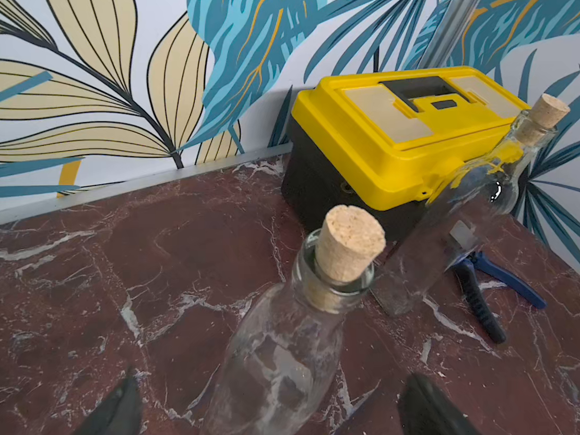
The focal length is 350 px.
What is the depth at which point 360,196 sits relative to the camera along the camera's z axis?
1.210 feet

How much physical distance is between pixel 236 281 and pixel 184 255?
70 millimetres

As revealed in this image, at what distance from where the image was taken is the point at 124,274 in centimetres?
38.7

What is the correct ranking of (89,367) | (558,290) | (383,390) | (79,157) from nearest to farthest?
(89,367)
(383,390)
(79,157)
(558,290)

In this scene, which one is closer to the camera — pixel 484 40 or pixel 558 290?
pixel 558 290

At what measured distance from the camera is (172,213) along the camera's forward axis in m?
0.457

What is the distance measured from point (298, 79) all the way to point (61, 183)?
37.5 centimetres

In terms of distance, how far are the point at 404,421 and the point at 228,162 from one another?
504mm

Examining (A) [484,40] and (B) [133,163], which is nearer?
(B) [133,163]

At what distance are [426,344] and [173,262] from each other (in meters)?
0.316

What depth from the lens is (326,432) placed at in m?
0.352

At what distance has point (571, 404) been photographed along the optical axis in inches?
17.76

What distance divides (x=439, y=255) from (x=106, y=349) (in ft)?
1.122

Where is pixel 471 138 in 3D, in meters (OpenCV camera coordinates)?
(0.211, -0.087, 0.416)

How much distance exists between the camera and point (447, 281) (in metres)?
0.519

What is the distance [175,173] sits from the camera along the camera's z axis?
20.20 inches

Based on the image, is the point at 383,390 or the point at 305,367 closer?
the point at 305,367

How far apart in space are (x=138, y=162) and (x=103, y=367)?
0.259 metres

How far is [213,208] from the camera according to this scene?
1.582 ft

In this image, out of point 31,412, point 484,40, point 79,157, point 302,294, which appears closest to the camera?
point 302,294

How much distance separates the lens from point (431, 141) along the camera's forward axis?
0.399m

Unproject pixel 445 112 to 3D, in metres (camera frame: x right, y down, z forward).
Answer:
(0.195, -0.126, 0.446)

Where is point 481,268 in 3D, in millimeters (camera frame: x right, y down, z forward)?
(281, 68, 542)
